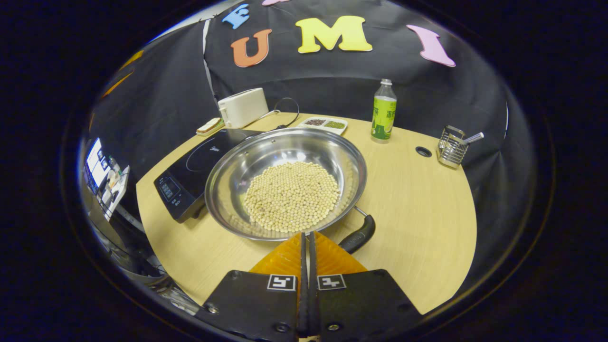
**What distance is the green bottle at <382, 111> from the camera at (m)? Number only.**
0.339

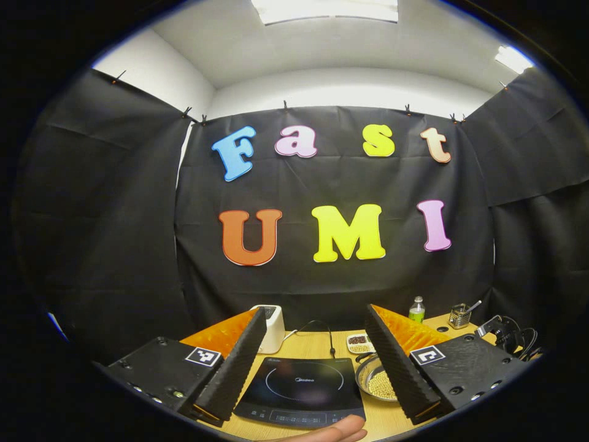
**What distance is the point at <344, 123> from the camera at (m)? Number only.**
0.941

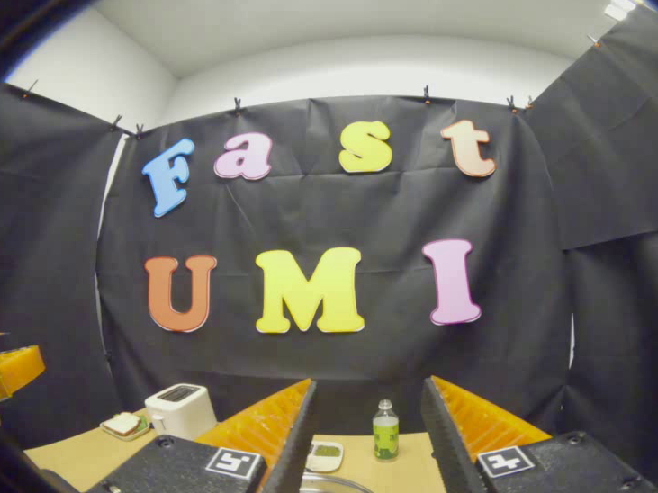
**What distance is the small white dish at <326, 453> from the camera at (m)? Number only.**
0.569

